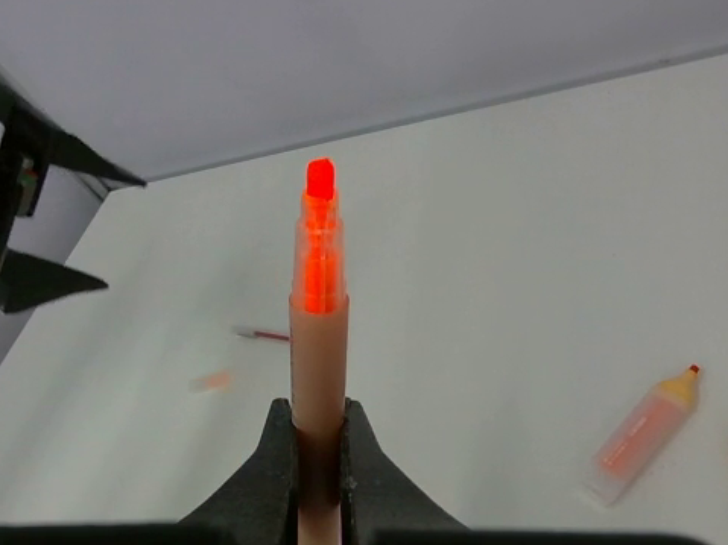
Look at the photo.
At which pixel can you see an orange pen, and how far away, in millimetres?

<645, 425>, 347 millimeters

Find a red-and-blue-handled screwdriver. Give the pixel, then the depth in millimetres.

This image doesn't seem to have a red-and-blue-handled screwdriver in it.

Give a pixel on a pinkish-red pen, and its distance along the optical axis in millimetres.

<319, 318>, 105 millimeters

